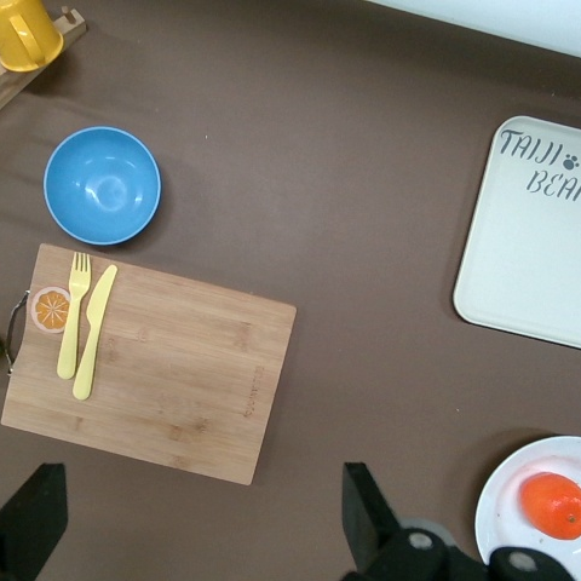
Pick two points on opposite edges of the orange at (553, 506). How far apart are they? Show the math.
Actual size ≈ 7.3 cm
Edge pixels: (534, 526), (576, 484)
Size in the image = √((576 − 534)² + (526 − 484)²) = 59 px
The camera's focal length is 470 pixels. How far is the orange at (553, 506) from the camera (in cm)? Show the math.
Depth = focal length × actual size / size in the image = 470 × 7.3 / 59 = 58.2 cm
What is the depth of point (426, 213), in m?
0.60
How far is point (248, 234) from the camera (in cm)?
59.6
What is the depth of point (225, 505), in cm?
61.1
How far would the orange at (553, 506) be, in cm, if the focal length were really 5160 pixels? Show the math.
Depth = focal length × actual size / size in the image = 5160 × 7.3 / 59 = 638.4 cm
